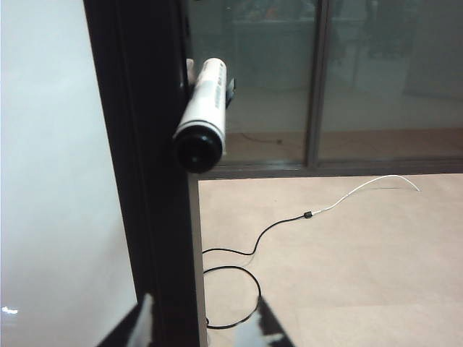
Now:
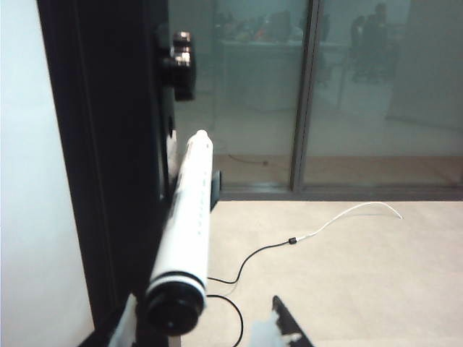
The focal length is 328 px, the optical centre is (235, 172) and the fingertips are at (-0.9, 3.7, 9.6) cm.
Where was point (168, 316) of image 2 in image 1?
[192, 154]
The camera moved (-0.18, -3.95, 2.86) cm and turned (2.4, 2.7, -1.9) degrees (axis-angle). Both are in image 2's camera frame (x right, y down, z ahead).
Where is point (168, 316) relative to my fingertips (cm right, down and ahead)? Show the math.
Match in image 1: (192, 154)
Lens distortion: small
Without the rotation = (192, 154) rotated by (-2.4, -2.7, 1.9) degrees = (177, 166)
Parallax in y = 166 - 316 = -150 px
Pixels from centre = 166 - 172 = -6 px
Depth = (focal length * move down - pixels from centre * move ahead) / parallax = (328 * (-3.95) - (-6) * 2.86) / (-150) = (-1295.6 - (-17.16)) / (-150) = -1278.44 / (-150) = 8.5 cm
Right of the camera = (x - centre x) * depth / focal length = (168 - 235) * 8.5 / 328 = -1.7 cm
Down from the camera = (y - centre y) * depth / focal length = (316 - 172) * 8.5 / 328 = 3.7 cm
Offset = (right, down, depth) - fingertips = (-1.7, 3.7, 8.5) - (-0.9, 3.7, 9.6) = (-0.8, 0.0, -1.1) cm
If I closed now, would that point be between the fingertips? yes
